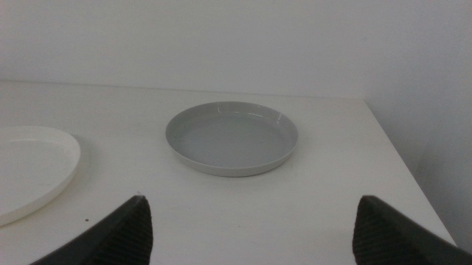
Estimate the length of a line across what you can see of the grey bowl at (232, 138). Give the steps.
True span ≈ 17.7 cm
Opposite edges: (167, 139), (297, 139)
Apparent span = 297 - 167 = 130 px
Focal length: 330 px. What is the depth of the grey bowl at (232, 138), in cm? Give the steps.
Distance from the camera = focal length · true span / apparent span = 330 · 17.7 / 130 = 44.9 cm
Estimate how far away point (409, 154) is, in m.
0.670
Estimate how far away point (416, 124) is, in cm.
63.9
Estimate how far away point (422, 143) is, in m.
0.656
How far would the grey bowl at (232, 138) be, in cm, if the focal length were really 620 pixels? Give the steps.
Distance from the camera = focal length · true span / apparent span = 620 · 17.7 / 130 = 84.4 cm
